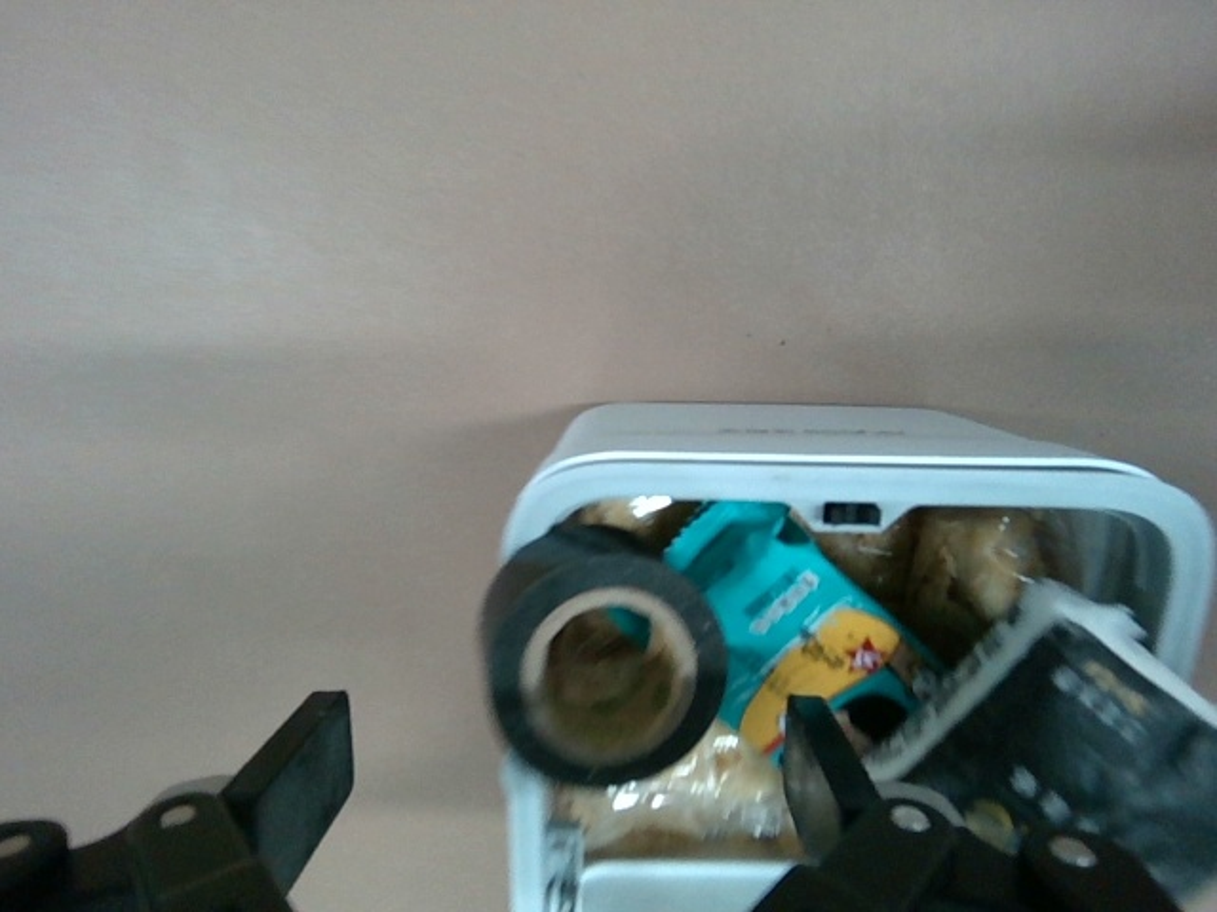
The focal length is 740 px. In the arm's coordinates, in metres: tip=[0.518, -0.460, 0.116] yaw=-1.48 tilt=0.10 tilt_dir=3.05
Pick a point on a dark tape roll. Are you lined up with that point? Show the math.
Dark tape roll: at (605, 717)
Where the gripper would land: (568, 742)
Gap right in the picture ~ 0.009 m
Gap up in the picture ~ 0.011 m
Picture right, in the arm's axes = (cos(yaw), sin(yaw)) = (cos(-1.48), sin(-1.48)) = (0.091, -0.996)
Picture up, in the arm's axes = (-sin(yaw), cos(yaw)) = (0.996, 0.091)
Move = gap right * picture right + gap up * picture up = 0.009 * (0.091, -0.996) + 0.011 * (0.996, 0.091) = (0.012, -0.008) m
New position = tip + move = (0.518, -0.460) + (0.012, -0.008) = (0.530, -0.468) m
Distance to move = sqrt(0.012**2 + (-0.008)**2) = 0.014 m
Lined up (within 0.02 m)? 0.014 < 0.02, so yes
